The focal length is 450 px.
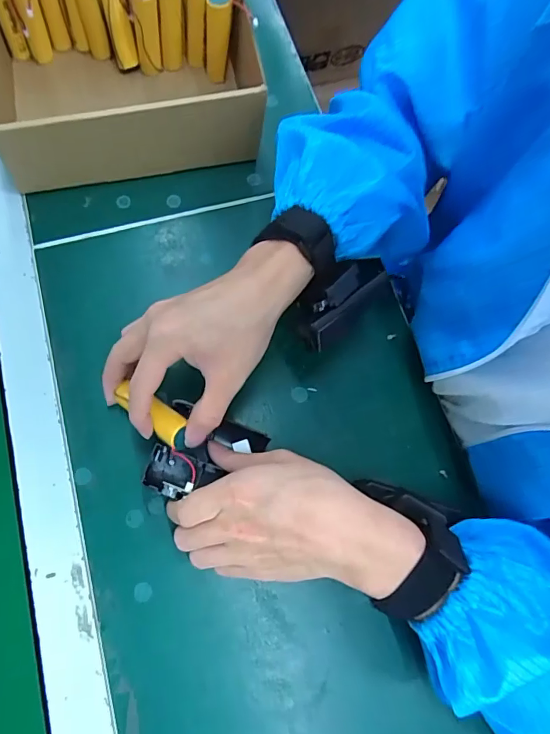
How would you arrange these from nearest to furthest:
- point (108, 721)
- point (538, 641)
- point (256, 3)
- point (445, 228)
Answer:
point (538, 641)
point (108, 721)
point (445, 228)
point (256, 3)

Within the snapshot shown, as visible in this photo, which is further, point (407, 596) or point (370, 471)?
point (370, 471)

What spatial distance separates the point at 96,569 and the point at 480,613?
0.242 meters

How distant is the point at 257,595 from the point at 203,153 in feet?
1.221

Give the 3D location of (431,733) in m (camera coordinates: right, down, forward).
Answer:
(0.099, 0.242, 0.310)

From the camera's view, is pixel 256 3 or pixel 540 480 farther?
pixel 256 3

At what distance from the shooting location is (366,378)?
1.290ft

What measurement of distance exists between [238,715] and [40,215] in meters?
0.427

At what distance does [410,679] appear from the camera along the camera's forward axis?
1.041ft

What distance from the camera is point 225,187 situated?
425 millimetres

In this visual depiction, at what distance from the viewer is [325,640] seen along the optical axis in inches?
12.55

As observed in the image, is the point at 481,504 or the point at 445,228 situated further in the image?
the point at 445,228

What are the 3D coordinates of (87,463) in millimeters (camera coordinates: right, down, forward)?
(-147, 75, 328)

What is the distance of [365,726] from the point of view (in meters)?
0.306

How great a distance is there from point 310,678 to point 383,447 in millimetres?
173

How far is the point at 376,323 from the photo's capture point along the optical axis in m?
0.400

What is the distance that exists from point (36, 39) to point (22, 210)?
0.182 metres

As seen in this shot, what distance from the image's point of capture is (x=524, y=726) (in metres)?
0.270

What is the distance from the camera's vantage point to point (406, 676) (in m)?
0.317

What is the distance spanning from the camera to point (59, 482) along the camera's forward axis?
12.57 inches

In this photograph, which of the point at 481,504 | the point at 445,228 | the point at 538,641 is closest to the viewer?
the point at 538,641

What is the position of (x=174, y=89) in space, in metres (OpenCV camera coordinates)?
(-0.107, -0.285, 0.465)

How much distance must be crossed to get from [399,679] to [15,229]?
0.465 metres
